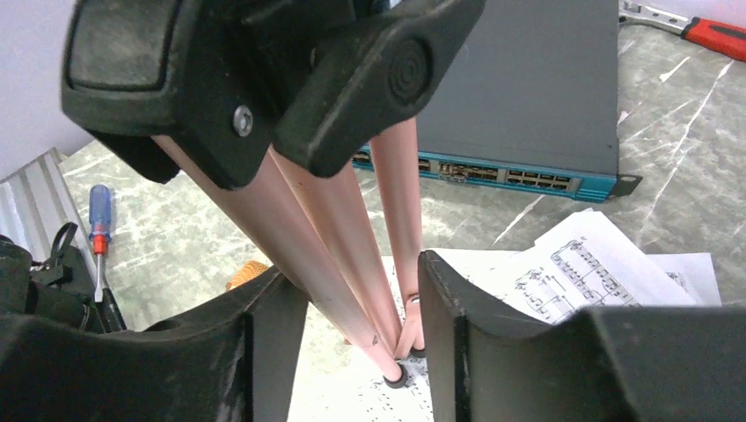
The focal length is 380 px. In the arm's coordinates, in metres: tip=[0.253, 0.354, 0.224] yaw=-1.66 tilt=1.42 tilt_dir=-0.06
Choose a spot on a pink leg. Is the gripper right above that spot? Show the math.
Pink leg: at (314, 272)
Spot straight below the gripper: (365, 257)
Offset right in the picture: about -0.006 m
Offset up in the picture: about -0.020 m
Picture right, in the arm's axes = (cos(yaw), sin(yaw)) = (cos(-1.66), sin(-1.66)) = (-0.089, -0.996)
Picture up, in the arm's axes = (-sin(yaw), cos(yaw)) = (0.996, -0.089)
Move = offset right * picture right + offset up * picture up = -0.006 * (-0.089, -0.996) + (-0.020) * (0.996, -0.089) = (-0.019, 0.008) m
Target = tip + move = (0.253, 0.354) + (-0.019, 0.008) = (0.234, 0.362) m
Length of the move = sqrt((-0.019)^2 + 0.008^2) = 0.021 m
Lined up (within 0.02 m)? 0.021 >= 0.02, so no
